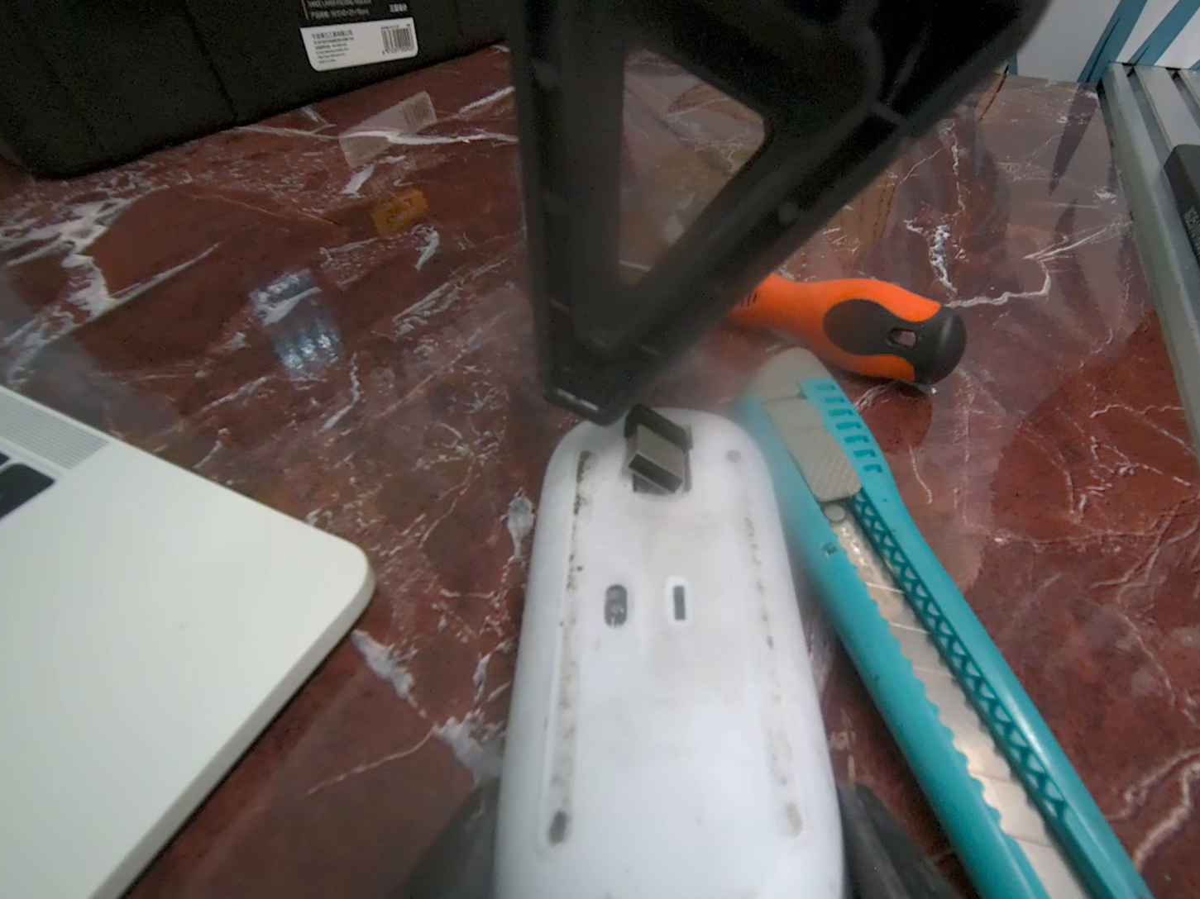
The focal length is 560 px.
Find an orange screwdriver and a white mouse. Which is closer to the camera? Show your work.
Orange screwdriver: at (863, 325), depth ≈ 17.2 cm
White mouse: at (671, 852), depth ≈ 7.5 cm
Comparison: 7.5 < 17.2
Closer to the camera: white mouse
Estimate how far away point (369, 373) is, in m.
0.185
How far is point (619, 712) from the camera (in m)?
0.088
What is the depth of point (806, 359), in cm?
16.7
